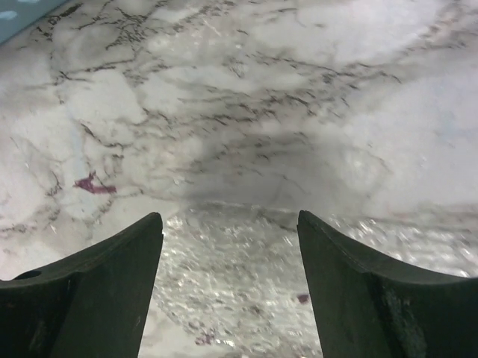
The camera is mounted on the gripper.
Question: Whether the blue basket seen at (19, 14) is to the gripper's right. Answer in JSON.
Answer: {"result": false}

